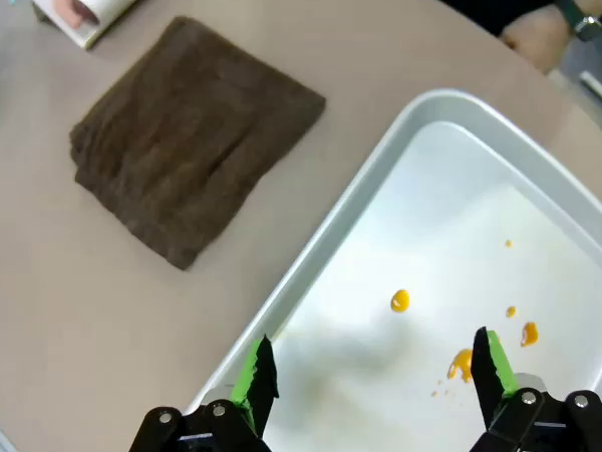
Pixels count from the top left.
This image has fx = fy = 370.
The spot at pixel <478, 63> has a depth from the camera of 28 cm.
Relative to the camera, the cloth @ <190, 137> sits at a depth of 26 cm.
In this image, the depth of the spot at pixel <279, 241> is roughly 25 cm.
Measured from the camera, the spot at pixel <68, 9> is 24 cm away.
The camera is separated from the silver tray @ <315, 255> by 23 cm.
